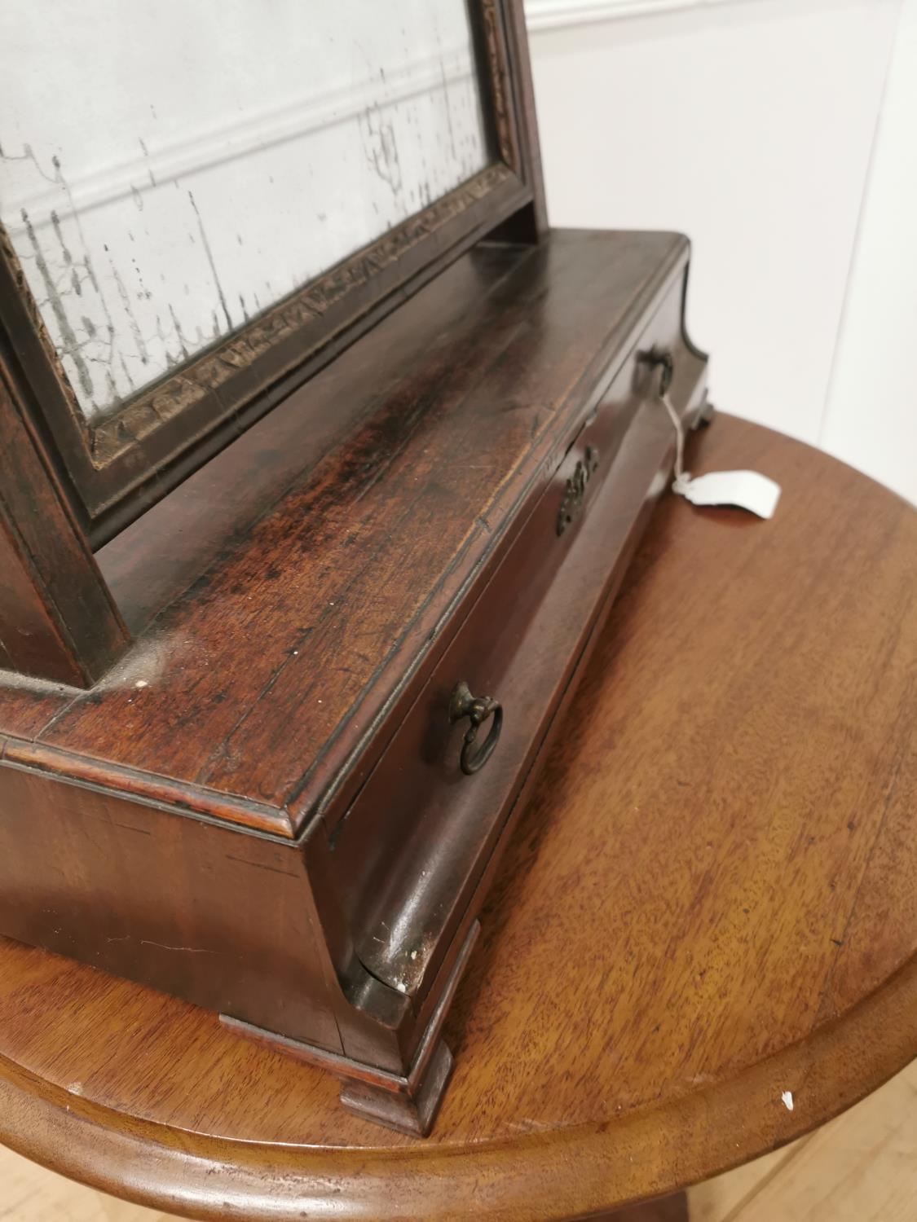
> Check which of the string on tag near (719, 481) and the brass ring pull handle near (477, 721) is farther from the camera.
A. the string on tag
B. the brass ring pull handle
A
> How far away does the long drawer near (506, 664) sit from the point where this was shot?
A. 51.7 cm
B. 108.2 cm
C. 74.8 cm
A
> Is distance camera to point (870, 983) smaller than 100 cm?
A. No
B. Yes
B
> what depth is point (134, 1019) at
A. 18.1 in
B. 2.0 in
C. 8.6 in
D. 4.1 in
A
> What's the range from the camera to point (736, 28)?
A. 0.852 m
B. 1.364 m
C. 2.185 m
A
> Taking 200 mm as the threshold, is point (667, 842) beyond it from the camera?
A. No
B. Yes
B
